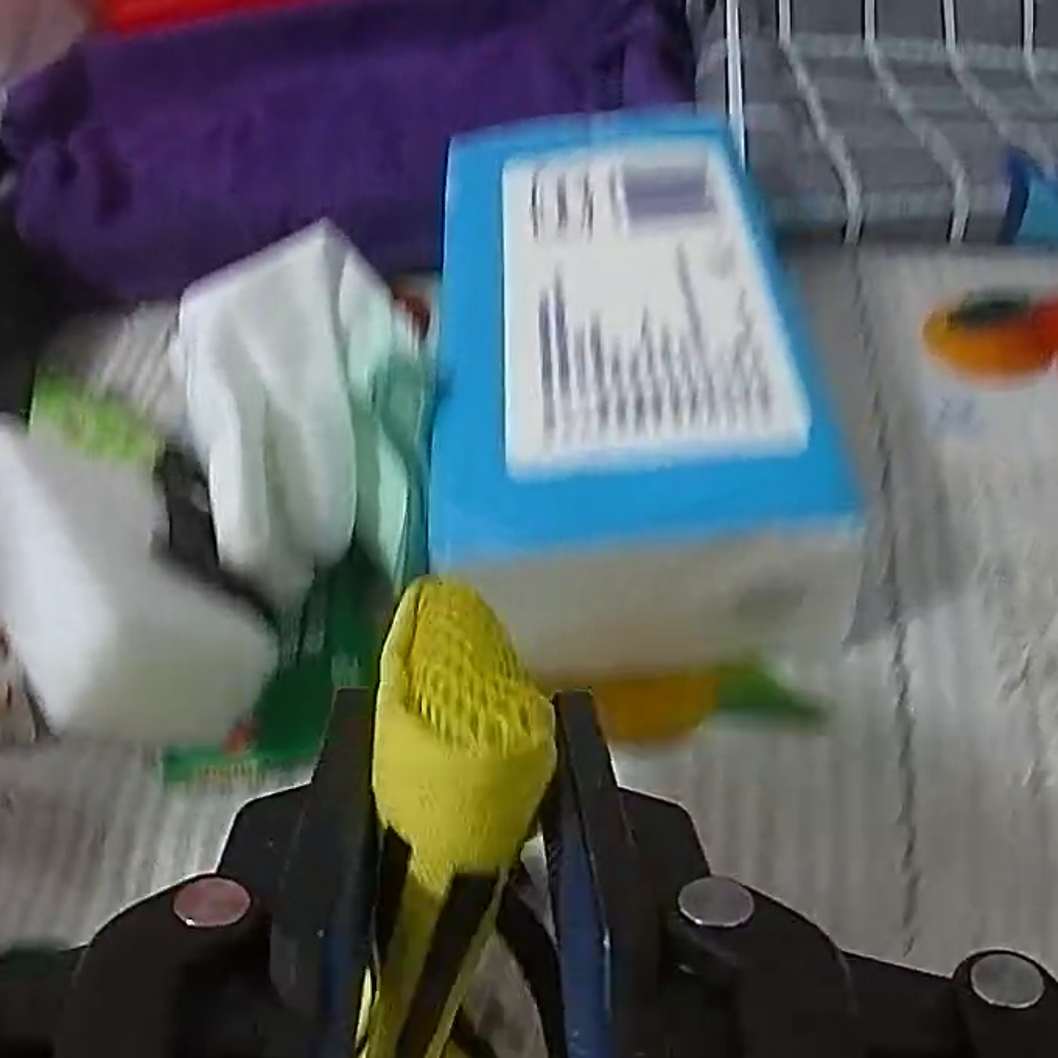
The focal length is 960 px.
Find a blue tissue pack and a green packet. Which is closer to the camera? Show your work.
Blue tissue pack: at (646, 493), depth ≈ 18.9 cm
Green packet: at (335, 635), depth ≈ 24.0 cm
Compare the depths: 18.9 < 24.0
Answer: blue tissue pack
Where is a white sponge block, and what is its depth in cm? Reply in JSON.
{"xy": [128, 649], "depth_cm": 18.5}
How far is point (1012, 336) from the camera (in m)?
0.270
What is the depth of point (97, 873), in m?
0.213
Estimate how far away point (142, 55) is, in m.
0.489
